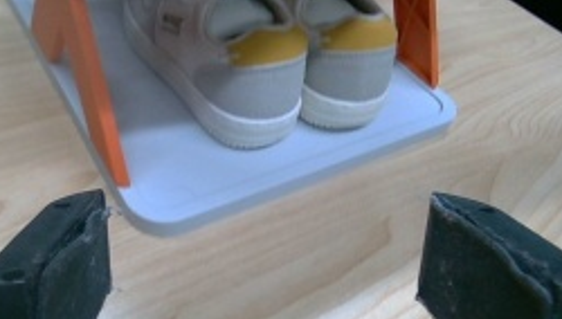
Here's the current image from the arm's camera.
sneakers in frame: yes
depth to the spot at pixel [144, 77] (cm): 31
